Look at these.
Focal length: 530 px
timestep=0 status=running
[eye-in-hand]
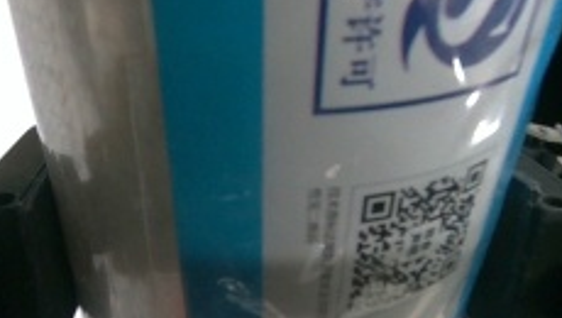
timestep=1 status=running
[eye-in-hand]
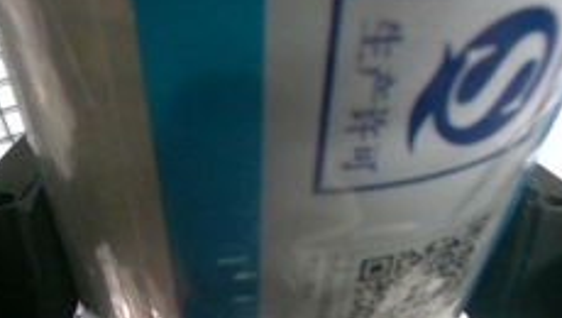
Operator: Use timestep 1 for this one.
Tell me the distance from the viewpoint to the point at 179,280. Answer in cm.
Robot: About 6.3 centimeters.
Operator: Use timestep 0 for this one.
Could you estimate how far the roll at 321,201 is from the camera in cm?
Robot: About 6.0 centimeters.
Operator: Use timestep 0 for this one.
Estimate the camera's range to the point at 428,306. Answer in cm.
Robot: About 7.4 centimeters.
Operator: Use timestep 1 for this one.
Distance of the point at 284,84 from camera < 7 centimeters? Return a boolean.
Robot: True
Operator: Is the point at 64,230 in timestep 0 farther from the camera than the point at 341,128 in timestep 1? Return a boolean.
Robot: True
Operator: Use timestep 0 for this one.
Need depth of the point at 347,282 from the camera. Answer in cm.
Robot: About 6.6 centimeters.
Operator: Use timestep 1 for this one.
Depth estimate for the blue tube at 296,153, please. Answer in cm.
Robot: About 5.4 centimeters.
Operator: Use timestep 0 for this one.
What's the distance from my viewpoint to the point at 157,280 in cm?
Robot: About 6.6 centimeters.
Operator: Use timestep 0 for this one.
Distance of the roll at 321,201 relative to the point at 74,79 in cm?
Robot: About 3.1 centimeters.
